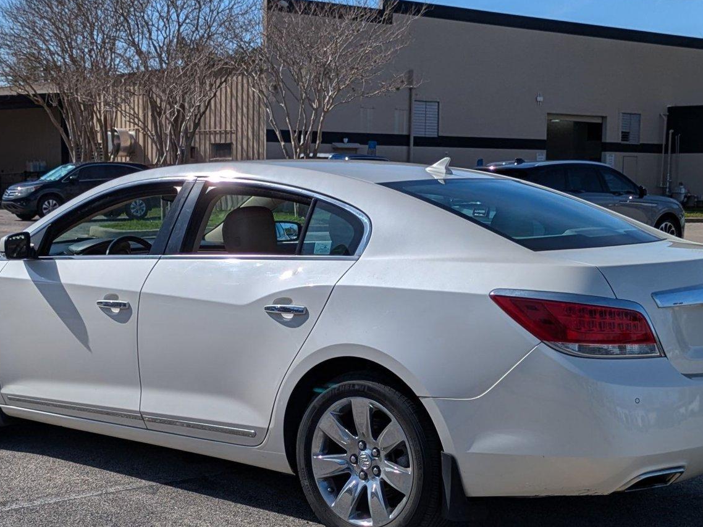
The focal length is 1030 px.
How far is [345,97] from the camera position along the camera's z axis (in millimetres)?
37170

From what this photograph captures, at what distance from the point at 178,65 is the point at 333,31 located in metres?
5.04

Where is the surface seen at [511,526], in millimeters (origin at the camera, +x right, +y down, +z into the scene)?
(745, 1222, 4799)

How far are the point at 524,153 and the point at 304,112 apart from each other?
11755 mm

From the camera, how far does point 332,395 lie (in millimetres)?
4431

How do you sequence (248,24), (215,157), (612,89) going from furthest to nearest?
(612,89) → (215,157) → (248,24)

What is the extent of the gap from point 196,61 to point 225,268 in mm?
27382

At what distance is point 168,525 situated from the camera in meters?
4.66

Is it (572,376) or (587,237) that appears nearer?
(572,376)

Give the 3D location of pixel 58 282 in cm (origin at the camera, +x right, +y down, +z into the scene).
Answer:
(-157, 10, 549)

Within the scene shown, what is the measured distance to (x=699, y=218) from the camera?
117 ft

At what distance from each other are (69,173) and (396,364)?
28475 millimetres

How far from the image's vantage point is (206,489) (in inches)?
206

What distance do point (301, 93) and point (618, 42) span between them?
18.2m

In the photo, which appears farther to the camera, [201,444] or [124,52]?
[124,52]

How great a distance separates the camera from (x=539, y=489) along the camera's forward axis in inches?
160

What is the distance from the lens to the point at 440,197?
4773 mm

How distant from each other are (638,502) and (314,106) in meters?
29.9

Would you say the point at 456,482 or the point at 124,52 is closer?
the point at 456,482

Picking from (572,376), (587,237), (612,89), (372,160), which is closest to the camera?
(572,376)

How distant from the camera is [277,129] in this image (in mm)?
35097

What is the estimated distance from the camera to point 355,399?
4.37m

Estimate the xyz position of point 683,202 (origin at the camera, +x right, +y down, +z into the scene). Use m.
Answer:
(13.96, -2.58, 43.75)
